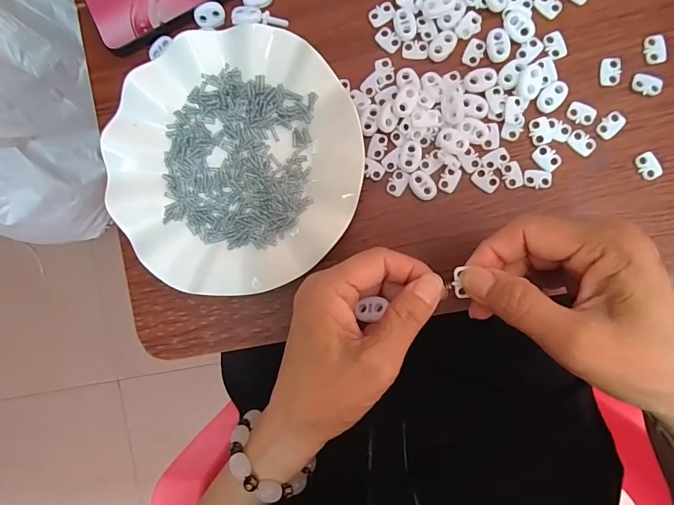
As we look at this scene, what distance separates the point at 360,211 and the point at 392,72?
0.341 feet

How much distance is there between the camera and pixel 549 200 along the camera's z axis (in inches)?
11.58

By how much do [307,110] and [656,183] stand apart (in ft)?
0.813

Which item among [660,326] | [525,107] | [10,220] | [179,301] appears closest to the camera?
[660,326]

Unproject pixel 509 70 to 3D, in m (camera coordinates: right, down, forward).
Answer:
(0.121, -0.128, 0.292)

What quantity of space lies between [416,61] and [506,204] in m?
0.123

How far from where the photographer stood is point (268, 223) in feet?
0.998

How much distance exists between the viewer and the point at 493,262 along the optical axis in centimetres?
21.9

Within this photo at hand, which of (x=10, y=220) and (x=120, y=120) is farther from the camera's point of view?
(x=10, y=220)

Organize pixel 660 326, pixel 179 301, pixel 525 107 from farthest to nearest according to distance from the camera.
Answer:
1. pixel 179 301
2. pixel 525 107
3. pixel 660 326

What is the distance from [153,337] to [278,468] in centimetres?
16.4

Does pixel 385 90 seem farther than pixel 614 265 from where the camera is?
Yes

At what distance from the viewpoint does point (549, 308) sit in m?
0.190

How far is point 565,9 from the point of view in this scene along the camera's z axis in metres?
0.292

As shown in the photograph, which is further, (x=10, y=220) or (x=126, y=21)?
(x=10, y=220)

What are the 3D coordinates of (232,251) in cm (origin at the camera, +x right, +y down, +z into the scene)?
(-7.7, -0.1, 30.4)

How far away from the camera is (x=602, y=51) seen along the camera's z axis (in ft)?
0.953

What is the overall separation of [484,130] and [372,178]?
84mm

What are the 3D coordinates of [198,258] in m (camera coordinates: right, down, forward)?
(-0.103, 0.005, 0.303)

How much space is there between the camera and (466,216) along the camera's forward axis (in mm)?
301

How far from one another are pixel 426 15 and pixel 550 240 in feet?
0.636

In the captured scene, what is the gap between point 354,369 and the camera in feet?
0.656

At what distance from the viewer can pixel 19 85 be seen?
51.0 cm
